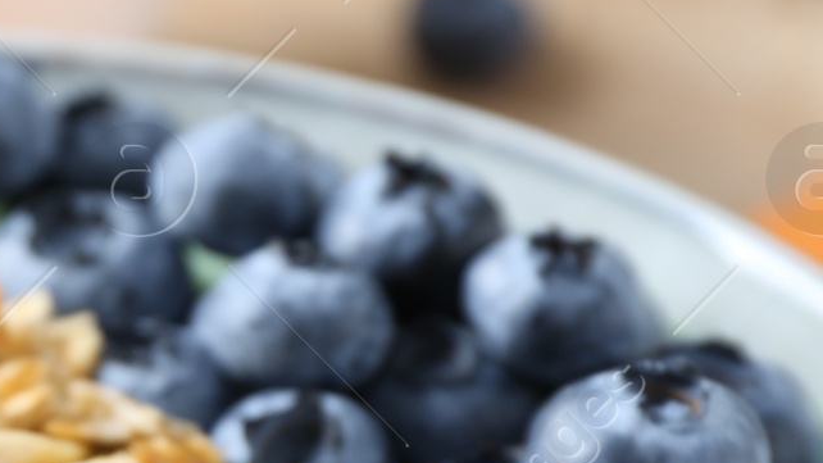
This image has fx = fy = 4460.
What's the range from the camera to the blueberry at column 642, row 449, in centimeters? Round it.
That's 34 centimeters.
